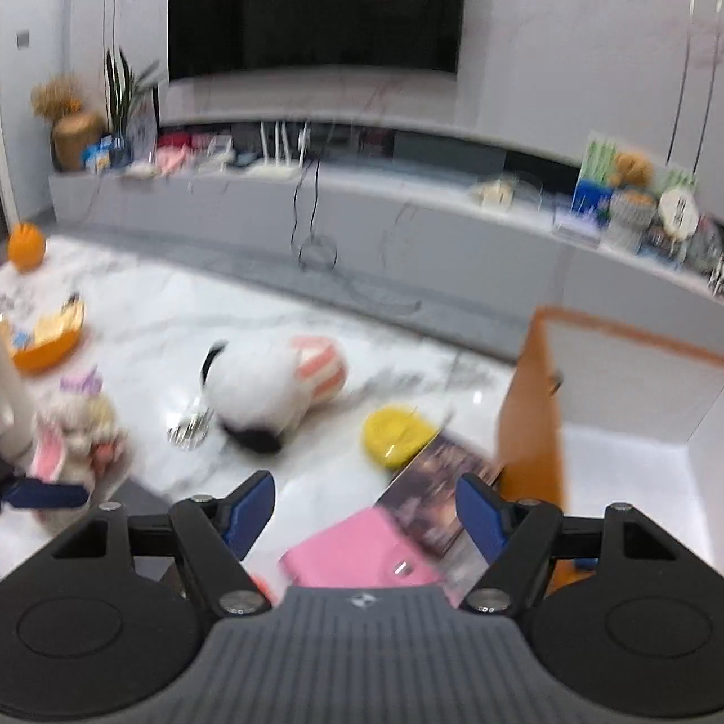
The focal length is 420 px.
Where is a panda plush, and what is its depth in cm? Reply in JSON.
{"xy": [259, 387], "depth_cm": 30.2}
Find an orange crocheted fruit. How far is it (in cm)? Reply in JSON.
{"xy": [25, 242], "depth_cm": 53.6}
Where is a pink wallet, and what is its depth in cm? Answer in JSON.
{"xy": [360, 552], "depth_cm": 24.9}
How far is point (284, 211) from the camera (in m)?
1.362
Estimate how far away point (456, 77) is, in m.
1.088
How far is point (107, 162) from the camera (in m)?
1.586
